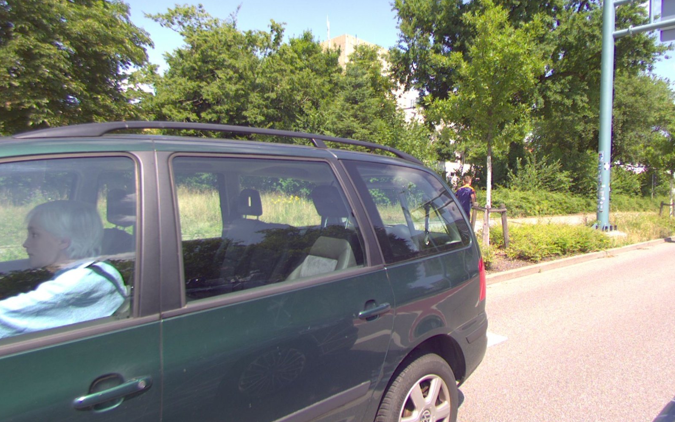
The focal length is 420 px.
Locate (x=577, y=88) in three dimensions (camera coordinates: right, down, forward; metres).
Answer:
(13.22, -6.49, 22.75)

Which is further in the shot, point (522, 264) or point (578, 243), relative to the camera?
point (578, 243)

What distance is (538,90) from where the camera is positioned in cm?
2314

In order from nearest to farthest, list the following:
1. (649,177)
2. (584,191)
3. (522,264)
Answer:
(522,264) → (584,191) → (649,177)

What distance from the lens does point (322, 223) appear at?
3661 millimetres

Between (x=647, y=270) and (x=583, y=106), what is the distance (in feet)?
59.8

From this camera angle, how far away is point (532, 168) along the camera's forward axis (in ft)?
73.1

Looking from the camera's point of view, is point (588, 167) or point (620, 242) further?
point (588, 167)

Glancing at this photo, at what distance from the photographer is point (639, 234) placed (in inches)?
502

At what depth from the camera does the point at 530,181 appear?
72.4 feet

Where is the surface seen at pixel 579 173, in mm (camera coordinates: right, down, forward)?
(14432, -2192, 24838)

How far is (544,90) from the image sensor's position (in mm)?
23062

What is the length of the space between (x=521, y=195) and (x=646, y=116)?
23824 mm

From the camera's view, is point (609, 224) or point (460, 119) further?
point (609, 224)

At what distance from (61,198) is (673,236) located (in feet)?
57.0

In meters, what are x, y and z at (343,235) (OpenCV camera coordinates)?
(0.05, 0.21, 3.81)

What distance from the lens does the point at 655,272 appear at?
8088 mm

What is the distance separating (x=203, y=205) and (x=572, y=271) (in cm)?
835

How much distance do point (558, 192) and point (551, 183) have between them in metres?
0.72

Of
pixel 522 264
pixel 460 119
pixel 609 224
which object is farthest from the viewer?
pixel 609 224

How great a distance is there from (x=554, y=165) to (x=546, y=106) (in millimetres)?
4641

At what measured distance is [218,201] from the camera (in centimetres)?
165

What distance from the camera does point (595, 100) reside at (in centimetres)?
2464
